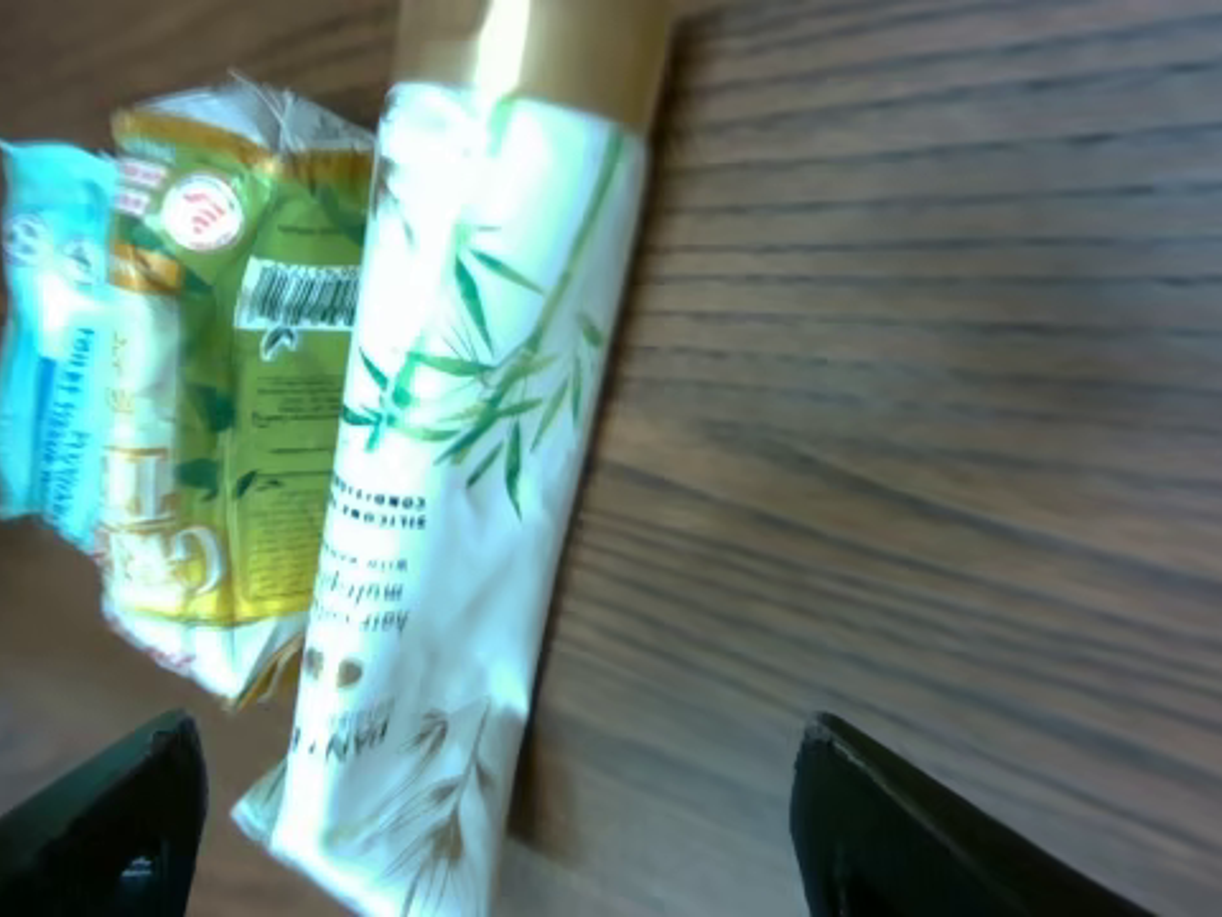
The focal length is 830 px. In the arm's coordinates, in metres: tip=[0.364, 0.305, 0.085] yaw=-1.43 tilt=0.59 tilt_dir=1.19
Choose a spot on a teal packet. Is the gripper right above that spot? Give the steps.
Teal packet: at (47, 421)
Spot straight below the gripper: (711, 569)
Error right in the image ~ -0.177 m
Error up in the image ~ 0.023 m
Image right, in the arm's axes = (cos(yaw), sin(yaw)) = (cos(-1.43), sin(-1.43)) = (0.140, -0.990)
Image up, in the arm's axes = (-sin(yaw), cos(yaw)) = (0.990, 0.140)
Move = error right * image right + error up * image up = -0.177 * (0.140, -0.990) + 0.023 * (0.990, 0.140) = (-0.002, 0.178) m
New position = tip + move = (0.364, 0.305) + (-0.002, 0.178) = (0.362, 0.483) m
Length of the move = sqrt((-0.002)**2 + 0.178**2) = 0.178 m
Lined up (within 0.02 m)? 0.178 >= 0.02, so no
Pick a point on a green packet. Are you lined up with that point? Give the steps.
Green packet: at (243, 166)
Spot straight below the gripper: (711, 569)
Error right in the image ~ -0.079 m
Error up in the image ~ 0.079 m
Image right, in the arm's axes = (cos(yaw), sin(yaw)) = (cos(-1.43), sin(-1.43)) = (0.140, -0.990)
Image up, in the arm's axes = (-sin(yaw), cos(yaw)) = (0.990, 0.140)
Move = error right * image right + error up * image up = -0.079 * (0.140, -0.990) + 0.079 * (0.990, 0.140) = (0.067, 0.089) m
New position = tip + move = (0.364, 0.305) + (0.067, 0.089) = (0.431, 0.394) m
Length of the move = sqrt(0.067**2 + 0.089**2) = 0.111 m
Lined up (within 0.02 m)? 0.111 >= 0.02, so no
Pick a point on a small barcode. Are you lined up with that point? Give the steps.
Small barcode: at (294, 296)
Spot straight below the gripper: (711, 569)
Error right in the image ~ -0.083 m
Error up in the image ~ 0.055 m
Image right, in the arm's axes = (cos(yaw), sin(yaw)) = (cos(-1.43), sin(-1.43)) = (0.140, -0.990)
Image up, in the arm's axes = (-sin(yaw), cos(yaw)) = (0.990, 0.140)
Move = error right * image right + error up * image up = -0.083 * (0.140, -0.990) + 0.055 * (0.990, 0.140) = (0.043, 0.090) m
New position = tip + move = (0.364, 0.305) + (0.043, 0.090) = (0.407, 0.395) m
Length of the move = sqrt(0.043**2 + 0.090**2) = 0.100 m
Lined up (within 0.02 m)? 0.100 >= 0.02, so no
